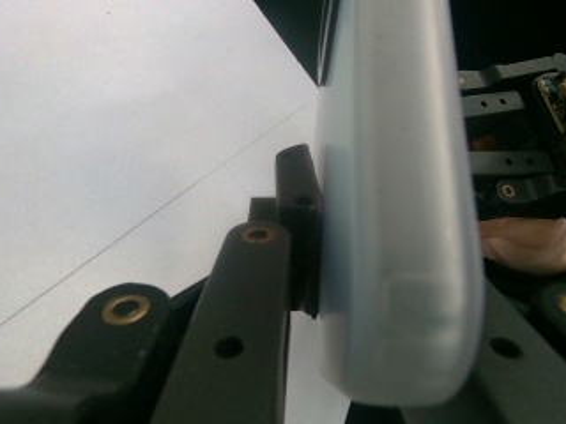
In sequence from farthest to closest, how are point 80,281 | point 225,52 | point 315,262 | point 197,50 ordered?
1. point 225,52
2. point 197,50
3. point 80,281
4. point 315,262

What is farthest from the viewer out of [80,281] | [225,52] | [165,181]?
[225,52]

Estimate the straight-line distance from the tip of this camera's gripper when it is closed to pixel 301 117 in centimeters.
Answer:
34.6

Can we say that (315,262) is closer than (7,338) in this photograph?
Yes

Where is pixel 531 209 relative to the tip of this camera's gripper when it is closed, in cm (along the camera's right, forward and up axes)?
(9.3, 4.4, -0.3)

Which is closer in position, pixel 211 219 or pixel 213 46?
pixel 211 219

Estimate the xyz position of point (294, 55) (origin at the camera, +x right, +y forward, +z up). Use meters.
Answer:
(0.015, 0.497, 0.203)

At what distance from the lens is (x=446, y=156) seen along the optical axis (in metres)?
0.06

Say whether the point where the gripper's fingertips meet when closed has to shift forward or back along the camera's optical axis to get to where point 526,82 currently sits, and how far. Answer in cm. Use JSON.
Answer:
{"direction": "forward", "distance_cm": 6.5}

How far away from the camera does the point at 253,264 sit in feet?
0.24

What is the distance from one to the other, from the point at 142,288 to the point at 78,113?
8.23 inches

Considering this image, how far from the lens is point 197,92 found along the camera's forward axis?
0.33 meters

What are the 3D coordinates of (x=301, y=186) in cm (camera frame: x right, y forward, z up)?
(0.5, 9.7, 0.6)

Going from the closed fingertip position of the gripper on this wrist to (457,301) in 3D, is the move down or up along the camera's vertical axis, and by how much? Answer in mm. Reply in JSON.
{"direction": "down", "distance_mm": 17}

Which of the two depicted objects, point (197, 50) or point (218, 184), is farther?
point (197, 50)

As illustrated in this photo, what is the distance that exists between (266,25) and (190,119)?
9.44 inches

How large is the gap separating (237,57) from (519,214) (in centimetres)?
32.2

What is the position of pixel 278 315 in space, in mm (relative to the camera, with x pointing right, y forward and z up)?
(-1, 60, -16)

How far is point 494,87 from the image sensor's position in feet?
0.56

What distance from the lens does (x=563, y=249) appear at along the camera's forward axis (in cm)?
20.5

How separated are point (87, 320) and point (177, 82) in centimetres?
28.8

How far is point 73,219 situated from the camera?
20.7 cm

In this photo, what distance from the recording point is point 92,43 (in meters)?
0.27

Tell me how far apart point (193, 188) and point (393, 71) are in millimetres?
229

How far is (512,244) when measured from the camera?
0.647ft

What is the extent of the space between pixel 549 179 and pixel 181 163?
22.2cm

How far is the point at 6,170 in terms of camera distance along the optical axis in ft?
0.64
